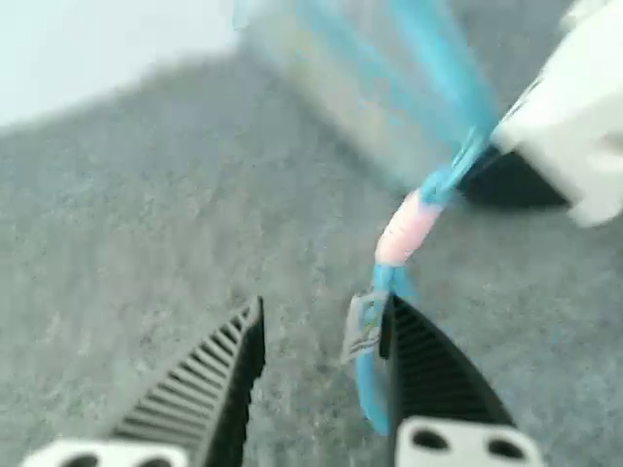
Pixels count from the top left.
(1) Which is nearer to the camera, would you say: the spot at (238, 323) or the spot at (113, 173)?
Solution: the spot at (238, 323)
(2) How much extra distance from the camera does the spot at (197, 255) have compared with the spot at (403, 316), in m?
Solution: 0.166 meters
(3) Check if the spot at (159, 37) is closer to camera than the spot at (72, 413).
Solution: no
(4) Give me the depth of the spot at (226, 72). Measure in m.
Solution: 0.414 meters
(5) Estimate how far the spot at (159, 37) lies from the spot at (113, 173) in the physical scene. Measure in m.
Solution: 0.156 meters
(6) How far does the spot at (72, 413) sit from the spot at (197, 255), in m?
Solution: 0.111 meters
